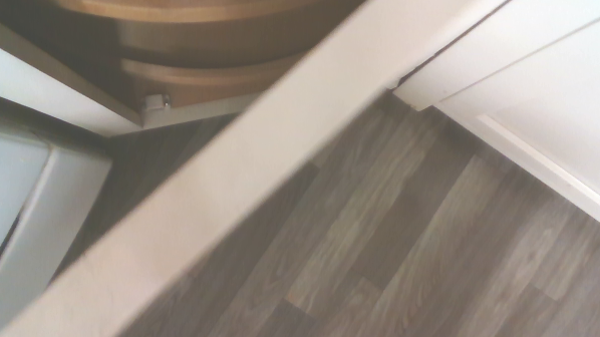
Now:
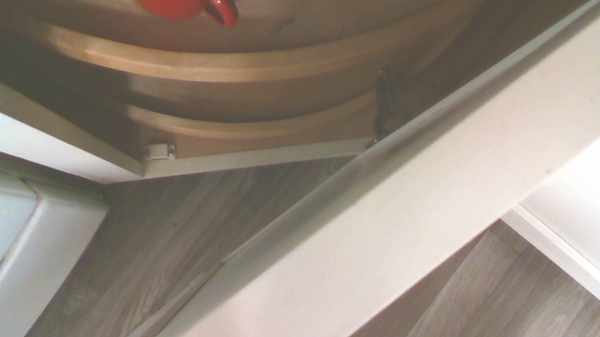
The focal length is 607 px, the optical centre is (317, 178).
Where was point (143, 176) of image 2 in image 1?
[143, 126]
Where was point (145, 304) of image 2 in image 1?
hidden
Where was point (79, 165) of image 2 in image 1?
[84, 116]
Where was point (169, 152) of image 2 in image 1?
[164, 102]
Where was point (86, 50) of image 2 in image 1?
[83, 0]
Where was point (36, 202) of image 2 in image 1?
[48, 151]
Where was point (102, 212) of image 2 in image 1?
[107, 164]
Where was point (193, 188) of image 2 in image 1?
[191, 137]
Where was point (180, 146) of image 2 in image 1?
[174, 97]
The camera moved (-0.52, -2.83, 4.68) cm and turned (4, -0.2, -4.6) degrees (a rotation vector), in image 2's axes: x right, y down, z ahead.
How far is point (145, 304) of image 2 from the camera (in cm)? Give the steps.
Same point in image 1: hidden, so can't triangulate
Estimated depth ≈ 88.6 cm
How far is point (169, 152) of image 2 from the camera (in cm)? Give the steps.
Same point in image 1: (164, 102)
Lens distortion: small
Without the rotation = (164, 102) rotated by (-4, 0.2, 4.6) degrees = (172, 133)
Disparity in y = 133 - 152 = -19 px
Pixels from centre = 133 - 178 = -45 px
Depth = (focal length * move down - pixels from centre * move ahead) / disparity = (607 * (-2.83) - (-45) * 4.68) / (-19) = (-1717.81 - (-210.6)) / (-19) = -1507.21 / (-19) = 79.3 cm
